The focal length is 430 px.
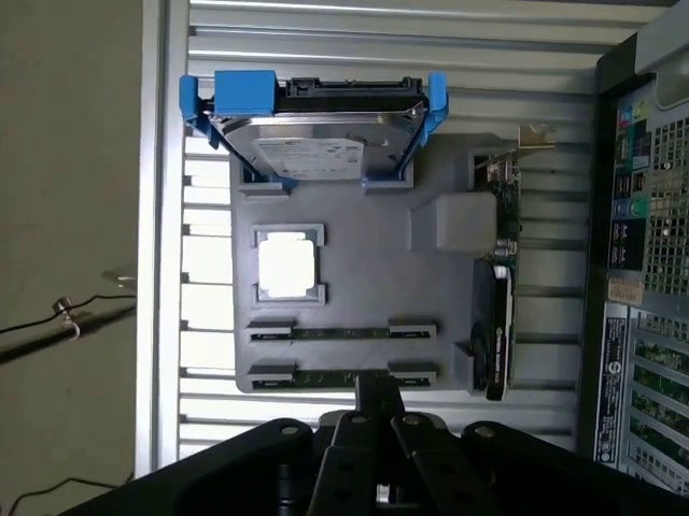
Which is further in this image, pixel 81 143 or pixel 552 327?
pixel 81 143

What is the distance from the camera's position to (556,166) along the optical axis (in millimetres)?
341

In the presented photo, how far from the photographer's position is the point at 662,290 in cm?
27.6

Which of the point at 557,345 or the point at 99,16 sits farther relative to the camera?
the point at 99,16

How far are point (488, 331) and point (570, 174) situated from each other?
0.16 meters

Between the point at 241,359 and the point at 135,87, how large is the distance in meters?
1.11

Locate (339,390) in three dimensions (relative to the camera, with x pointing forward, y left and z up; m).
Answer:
(0.339, 0.003, -0.102)

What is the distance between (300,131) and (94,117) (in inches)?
48.64

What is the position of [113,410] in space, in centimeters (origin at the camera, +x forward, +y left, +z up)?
(120.4, 66.0, -42.3)

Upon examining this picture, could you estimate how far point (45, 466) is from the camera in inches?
48.22

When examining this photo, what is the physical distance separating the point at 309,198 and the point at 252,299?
9.1cm

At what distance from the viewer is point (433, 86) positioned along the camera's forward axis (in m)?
0.17

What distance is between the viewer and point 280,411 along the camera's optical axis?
35.2 cm

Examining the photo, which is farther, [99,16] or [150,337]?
[99,16]

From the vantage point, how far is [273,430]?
100mm

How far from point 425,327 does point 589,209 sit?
16.7 cm

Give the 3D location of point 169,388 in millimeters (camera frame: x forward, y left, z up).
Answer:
(352, 146, -105)

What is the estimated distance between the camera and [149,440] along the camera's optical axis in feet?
1.15

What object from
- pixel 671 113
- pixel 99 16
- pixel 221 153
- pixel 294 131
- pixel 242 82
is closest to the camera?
pixel 242 82

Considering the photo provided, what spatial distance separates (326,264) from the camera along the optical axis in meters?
0.34

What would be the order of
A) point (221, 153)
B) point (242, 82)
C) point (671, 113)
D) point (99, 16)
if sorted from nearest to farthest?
point (242, 82)
point (671, 113)
point (221, 153)
point (99, 16)

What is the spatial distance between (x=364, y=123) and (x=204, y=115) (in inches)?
2.85

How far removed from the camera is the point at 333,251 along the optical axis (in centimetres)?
33.5
